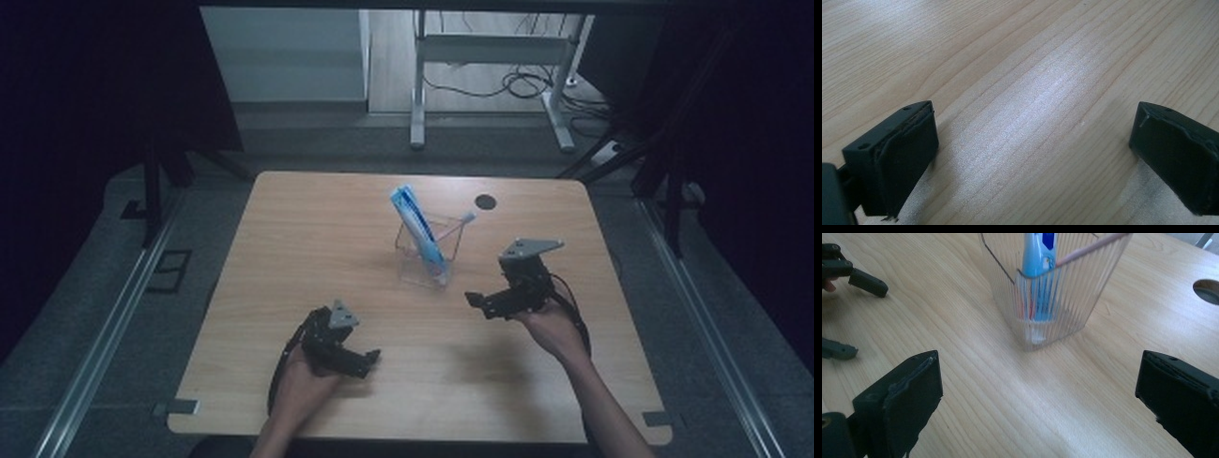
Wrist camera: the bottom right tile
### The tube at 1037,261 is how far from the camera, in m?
Around 0.181 m.

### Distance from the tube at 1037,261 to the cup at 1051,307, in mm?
My estimate is 43 mm.

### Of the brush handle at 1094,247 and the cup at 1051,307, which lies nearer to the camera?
Looks like the brush handle.

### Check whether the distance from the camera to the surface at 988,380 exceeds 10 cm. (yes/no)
yes

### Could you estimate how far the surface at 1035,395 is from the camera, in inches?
Its depth is about 7.8 in.

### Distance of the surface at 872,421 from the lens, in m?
About 0.055 m from the camera.

